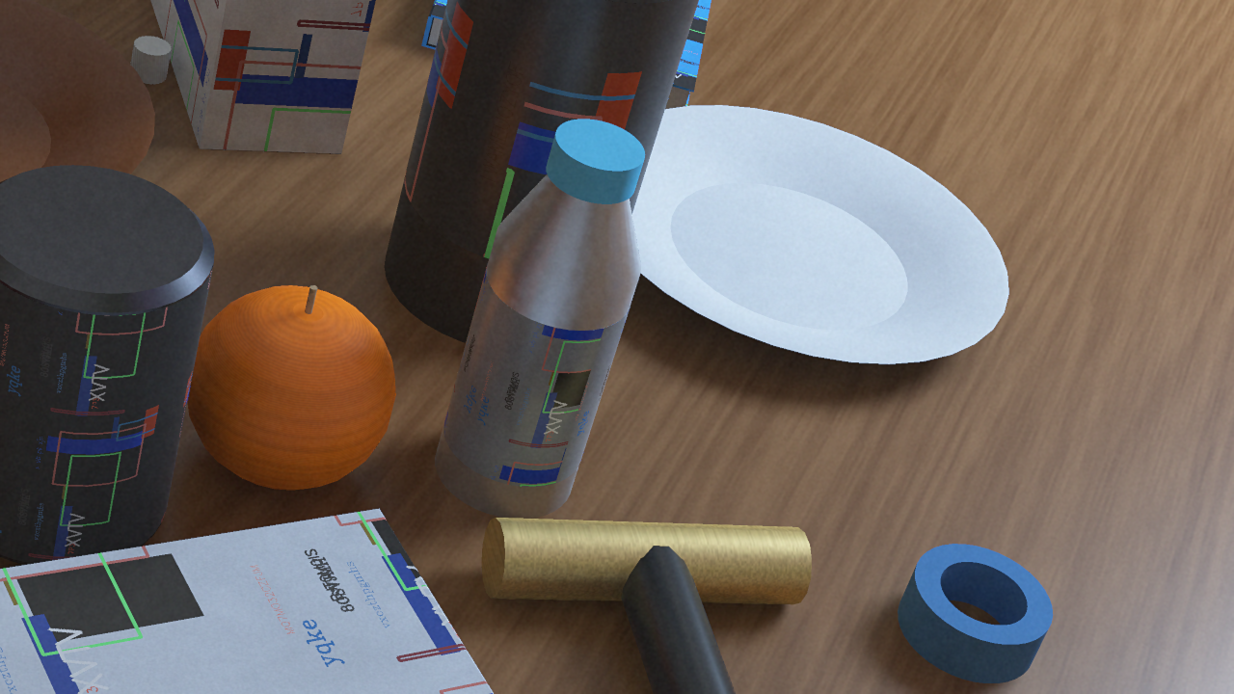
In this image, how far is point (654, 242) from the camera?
3.236 feet

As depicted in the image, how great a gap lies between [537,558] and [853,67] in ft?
1.504

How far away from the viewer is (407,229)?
0.912m

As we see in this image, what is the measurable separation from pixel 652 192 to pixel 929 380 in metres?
0.144

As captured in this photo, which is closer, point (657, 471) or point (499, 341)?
point (499, 341)

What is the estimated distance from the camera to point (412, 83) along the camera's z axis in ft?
3.469

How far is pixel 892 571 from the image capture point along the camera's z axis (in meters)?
0.870

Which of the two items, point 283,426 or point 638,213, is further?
point 638,213

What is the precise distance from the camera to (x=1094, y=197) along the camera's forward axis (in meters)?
1.133

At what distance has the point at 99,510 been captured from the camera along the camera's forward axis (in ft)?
2.455

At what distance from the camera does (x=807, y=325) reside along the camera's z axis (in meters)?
0.977

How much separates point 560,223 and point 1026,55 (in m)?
0.522

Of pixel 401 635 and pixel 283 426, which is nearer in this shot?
pixel 401 635

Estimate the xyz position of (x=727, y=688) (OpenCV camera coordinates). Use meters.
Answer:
(0.035, 0.108, 0.762)

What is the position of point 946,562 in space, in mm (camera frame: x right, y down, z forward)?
(116, 76, 851)

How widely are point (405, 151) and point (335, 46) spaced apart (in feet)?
0.219

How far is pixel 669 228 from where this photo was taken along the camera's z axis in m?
1.008

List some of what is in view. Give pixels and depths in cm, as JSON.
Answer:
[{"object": "bottle", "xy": [546, 329], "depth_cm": 79.1}, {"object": "can", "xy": [93, 357], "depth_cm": 70.9}]
